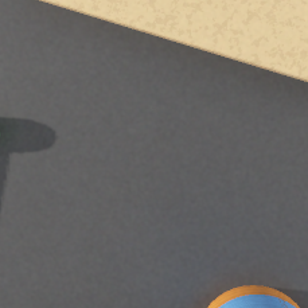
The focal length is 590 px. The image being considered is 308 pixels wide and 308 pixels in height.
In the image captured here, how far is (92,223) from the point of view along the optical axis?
1.223 feet

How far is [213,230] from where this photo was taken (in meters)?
0.373

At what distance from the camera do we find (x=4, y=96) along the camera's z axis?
360 mm

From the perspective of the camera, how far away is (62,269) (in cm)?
37.7

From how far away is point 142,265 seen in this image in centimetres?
37.7

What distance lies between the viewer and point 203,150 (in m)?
0.366

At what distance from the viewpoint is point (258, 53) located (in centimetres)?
33.2
